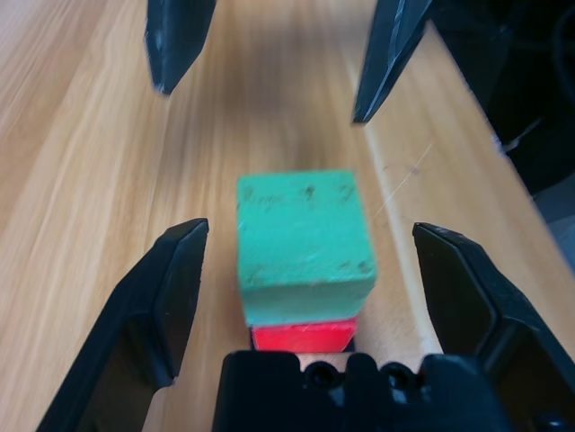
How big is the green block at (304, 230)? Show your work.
True span ~ 5.3 cm
Edges: (301, 172), (310, 321)
Apparent span = sqrt((310 - 301)**2 + (321 - 172)**2) = 149 px
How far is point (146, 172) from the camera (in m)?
0.234
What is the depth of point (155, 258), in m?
0.087
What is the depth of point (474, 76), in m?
1.611
